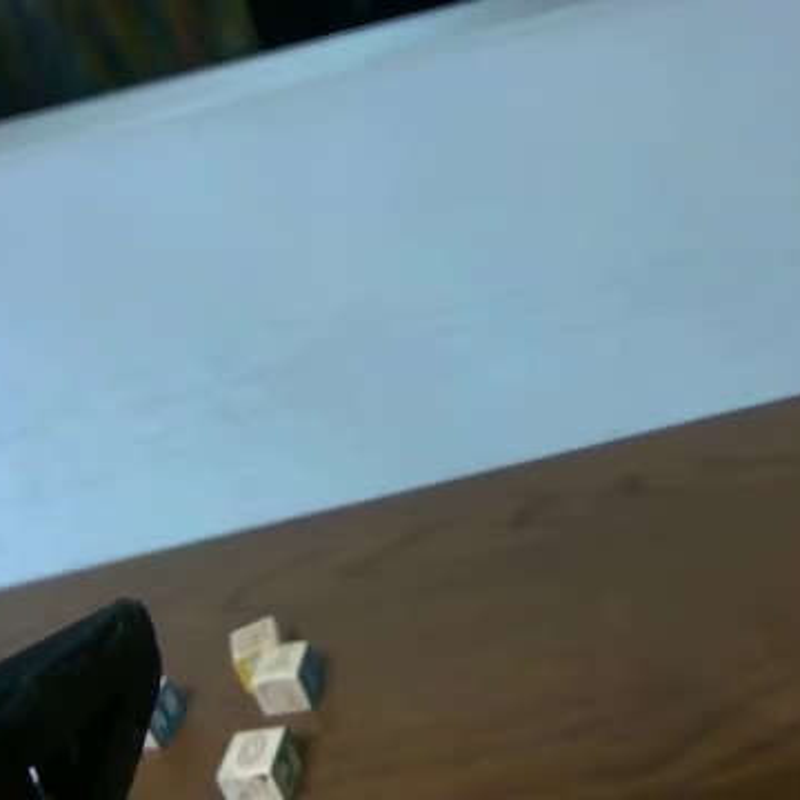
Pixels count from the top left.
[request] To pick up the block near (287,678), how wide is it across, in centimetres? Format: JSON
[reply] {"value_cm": 4.1}
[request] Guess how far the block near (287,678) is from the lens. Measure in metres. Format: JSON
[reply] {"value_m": 0.432}
